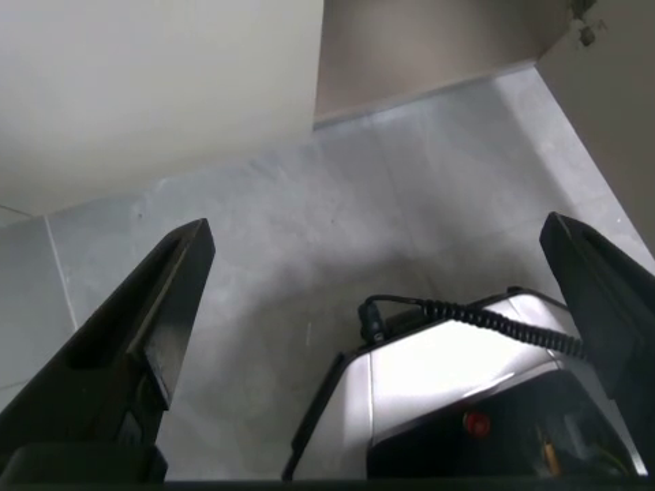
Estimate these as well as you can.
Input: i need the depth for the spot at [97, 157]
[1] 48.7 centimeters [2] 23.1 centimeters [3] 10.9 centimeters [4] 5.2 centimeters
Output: [1]
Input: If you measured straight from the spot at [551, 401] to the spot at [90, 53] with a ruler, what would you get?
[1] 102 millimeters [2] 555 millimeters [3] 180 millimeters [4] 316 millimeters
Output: [2]
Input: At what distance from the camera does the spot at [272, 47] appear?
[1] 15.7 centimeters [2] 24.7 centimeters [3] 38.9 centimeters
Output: [3]
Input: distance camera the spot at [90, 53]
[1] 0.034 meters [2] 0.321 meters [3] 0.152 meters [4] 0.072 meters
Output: [2]
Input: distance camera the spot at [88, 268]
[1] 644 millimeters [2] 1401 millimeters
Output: [1]
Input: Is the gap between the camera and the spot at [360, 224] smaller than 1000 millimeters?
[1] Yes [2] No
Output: [1]
